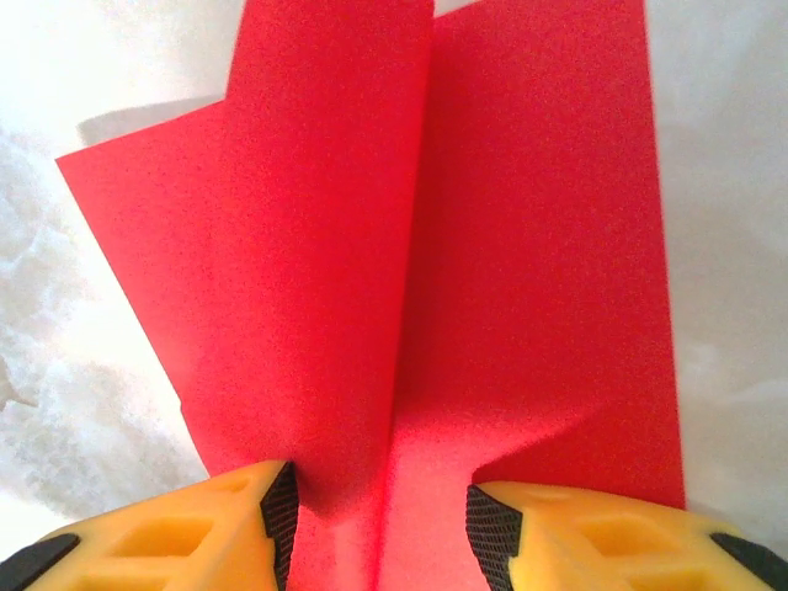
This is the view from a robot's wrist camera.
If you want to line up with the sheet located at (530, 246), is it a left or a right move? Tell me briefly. Relative to the gripper, the sheet located at (530, 246) is on the right.
